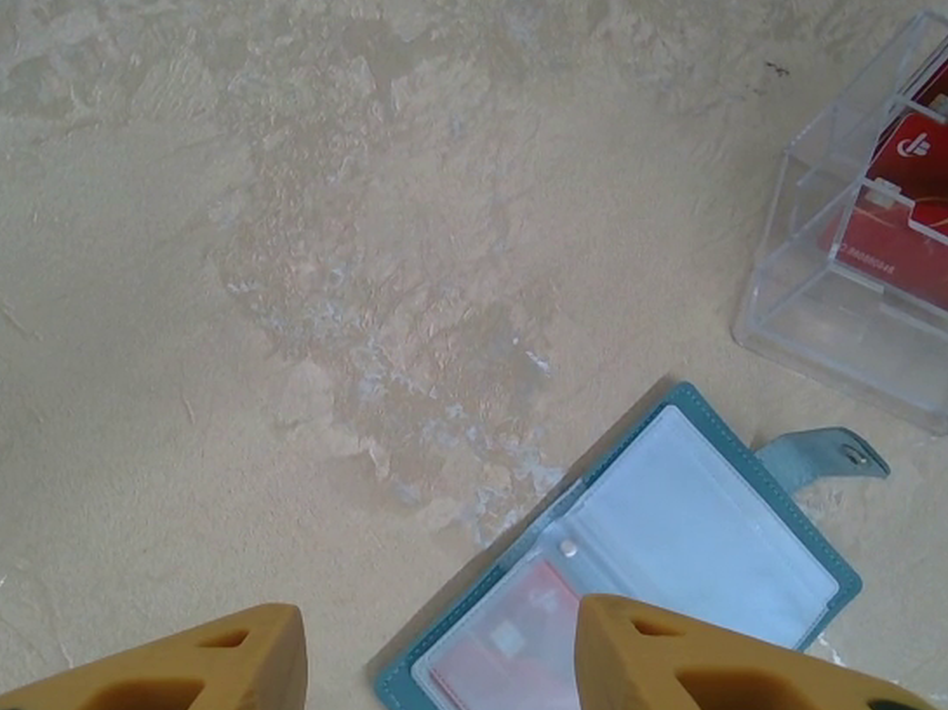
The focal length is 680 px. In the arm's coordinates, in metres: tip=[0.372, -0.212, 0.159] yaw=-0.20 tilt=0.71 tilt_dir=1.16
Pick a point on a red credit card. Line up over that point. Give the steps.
Red credit card: at (503, 670)
Spot straight below the gripper: (359, 578)
Offset right in the image ≈ 0.049 m
Offset up in the image ≈ -0.030 m
Image right, in the arm's axes = (cos(yaw), sin(yaw)) = (cos(-0.20), sin(-0.20)) = (0.980, -0.199)
Image up, in the arm's axes = (-sin(yaw), cos(yaw)) = (0.199, 0.980)
Move = offset right × image right + offset up × image up = 0.049 × (0.980, -0.199) + (-0.030) × (0.199, 0.980) = (0.042, -0.039) m
Target = tip + move = (0.372, -0.212) + (0.042, -0.039) = (0.414, -0.251) m
Distance to move = √(0.042² + (-0.039)²) = 0.057 m
Lined up to begin with (within 0.02 m)? 0.057 ≥ 0.02, so no
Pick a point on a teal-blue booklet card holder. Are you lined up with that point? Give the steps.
Teal-blue booklet card holder: at (682, 524)
Spot straight below the gripper: (359, 578)
Offset right in the image ≈ 0.117 m
Offset up in the image ≈ 0.019 m
Image right, in the arm's axes = (cos(yaw), sin(yaw)) = (cos(-0.20), sin(-0.20)) = (0.980, -0.199)
Image up, in the arm's axes = (-sin(yaw), cos(yaw)) = (0.199, 0.980)
Move = offset right × image right + offset up × image up = 0.117 × (0.980, -0.199) + 0.019 × (0.199, 0.980) = (0.118, -0.005) m
Target = tip + move = (0.372, -0.212) + (0.118, -0.005) = (0.490, -0.217) m
Distance to move = √(0.118² + (-0.005)²) = 0.118 m
Lined up (within 0.02 m)? 0.118 ≥ 0.02, so no
